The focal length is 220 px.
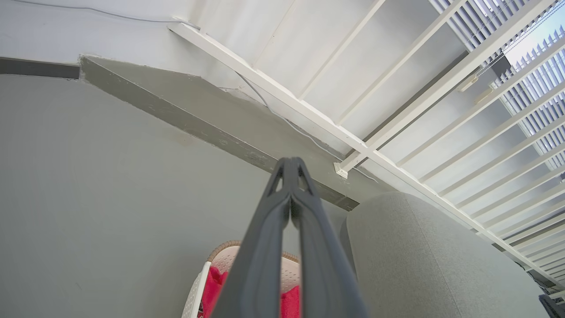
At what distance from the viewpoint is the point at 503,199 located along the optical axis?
44.95 inches

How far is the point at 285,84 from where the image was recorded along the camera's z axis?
3.298 ft

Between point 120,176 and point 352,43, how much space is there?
93.0cm

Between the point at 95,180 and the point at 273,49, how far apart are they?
0.765 metres

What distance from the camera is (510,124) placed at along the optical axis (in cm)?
84.2

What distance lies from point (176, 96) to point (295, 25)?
21.01 inches

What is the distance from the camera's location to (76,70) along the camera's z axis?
573 mm

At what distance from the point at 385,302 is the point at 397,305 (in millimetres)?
30

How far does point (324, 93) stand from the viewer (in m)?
1.034

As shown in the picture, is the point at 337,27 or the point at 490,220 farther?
the point at 490,220

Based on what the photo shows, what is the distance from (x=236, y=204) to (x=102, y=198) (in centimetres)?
32.3

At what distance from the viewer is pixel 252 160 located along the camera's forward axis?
78.7 centimetres

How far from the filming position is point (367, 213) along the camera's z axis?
26.90 inches

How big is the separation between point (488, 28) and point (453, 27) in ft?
0.425

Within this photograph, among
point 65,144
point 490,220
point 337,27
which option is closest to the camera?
point 65,144

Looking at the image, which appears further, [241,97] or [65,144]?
[241,97]

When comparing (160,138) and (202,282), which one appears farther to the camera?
(160,138)

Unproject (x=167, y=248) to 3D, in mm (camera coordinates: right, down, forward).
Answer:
(-248, 210, 464)

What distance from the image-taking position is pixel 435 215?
0.611 metres

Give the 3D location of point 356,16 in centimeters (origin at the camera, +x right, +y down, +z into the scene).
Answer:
(29.3, -53.4, 82.9)

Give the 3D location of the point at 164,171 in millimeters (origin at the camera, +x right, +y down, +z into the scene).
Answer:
(-316, 50, 581)

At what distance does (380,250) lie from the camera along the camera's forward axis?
578 mm

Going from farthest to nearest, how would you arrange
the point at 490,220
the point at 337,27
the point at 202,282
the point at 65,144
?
the point at 490,220, the point at 337,27, the point at 65,144, the point at 202,282
